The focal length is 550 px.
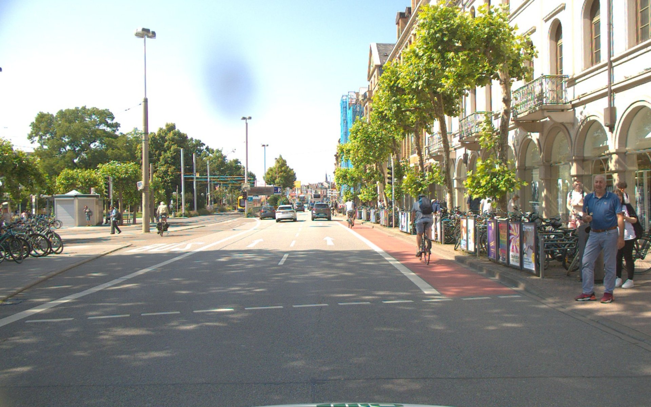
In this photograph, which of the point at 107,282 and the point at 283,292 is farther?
the point at 107,282

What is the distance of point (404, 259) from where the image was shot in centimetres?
1445

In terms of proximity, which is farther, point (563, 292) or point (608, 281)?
point (563, 292)

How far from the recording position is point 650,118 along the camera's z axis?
15536 mm

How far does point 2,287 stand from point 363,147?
2672cm

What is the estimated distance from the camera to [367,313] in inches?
294

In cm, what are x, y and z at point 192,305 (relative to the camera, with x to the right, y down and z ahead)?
(-203, 148, 805)

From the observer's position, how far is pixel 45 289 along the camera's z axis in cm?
1013

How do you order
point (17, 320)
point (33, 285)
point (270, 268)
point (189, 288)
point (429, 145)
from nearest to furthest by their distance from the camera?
point (17, 320)
point (189, 288)
point (33, 285)
point (270, 268)
point (429, 145)

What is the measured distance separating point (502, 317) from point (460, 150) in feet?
86.6

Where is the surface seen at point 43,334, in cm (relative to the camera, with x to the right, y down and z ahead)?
(-334, 149, 636)

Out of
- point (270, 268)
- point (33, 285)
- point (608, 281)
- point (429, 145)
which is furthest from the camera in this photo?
point (429, 145)

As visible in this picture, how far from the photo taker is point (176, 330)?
6.46 m

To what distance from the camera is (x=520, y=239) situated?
11.3 m

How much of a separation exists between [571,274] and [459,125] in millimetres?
19177

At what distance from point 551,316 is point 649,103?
394 inches

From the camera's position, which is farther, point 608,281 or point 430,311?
point 608,281

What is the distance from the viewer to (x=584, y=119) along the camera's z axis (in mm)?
18027

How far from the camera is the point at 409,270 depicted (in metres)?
12.2

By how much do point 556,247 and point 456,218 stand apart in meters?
7.54

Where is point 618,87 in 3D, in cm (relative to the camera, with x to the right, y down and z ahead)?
(844, -316, 1608)

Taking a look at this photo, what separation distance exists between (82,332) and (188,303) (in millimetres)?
1907

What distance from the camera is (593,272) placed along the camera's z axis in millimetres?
8467
